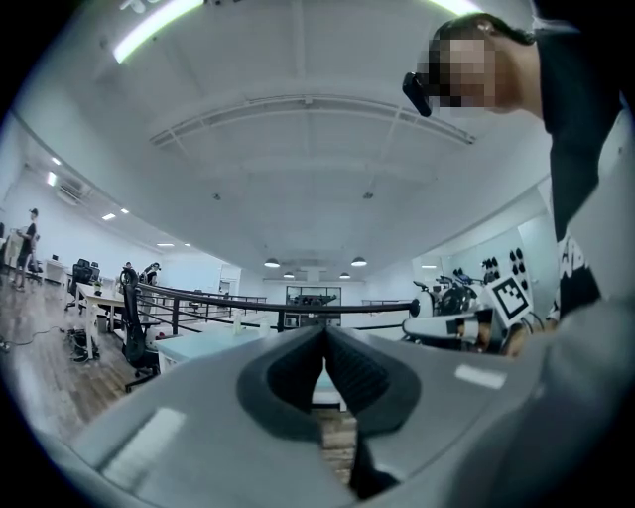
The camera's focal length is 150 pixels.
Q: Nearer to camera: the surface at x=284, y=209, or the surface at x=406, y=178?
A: the surface at x=406, y=178
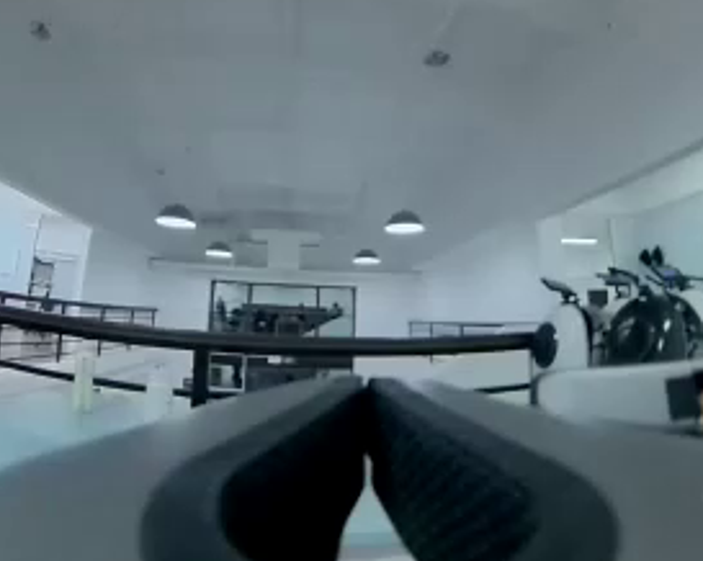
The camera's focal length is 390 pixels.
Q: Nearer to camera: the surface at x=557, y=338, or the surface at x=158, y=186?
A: the surface at x=557, y=338
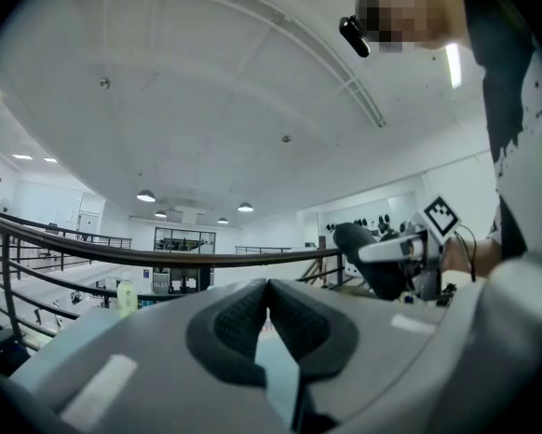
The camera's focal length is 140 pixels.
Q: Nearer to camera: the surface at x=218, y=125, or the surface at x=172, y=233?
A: the surface at x=218, y=125
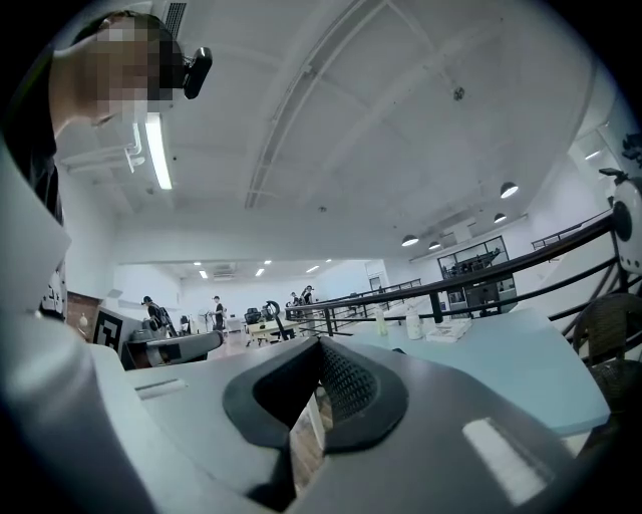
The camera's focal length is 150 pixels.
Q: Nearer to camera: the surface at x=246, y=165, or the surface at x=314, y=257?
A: the surface at x=246, y=165
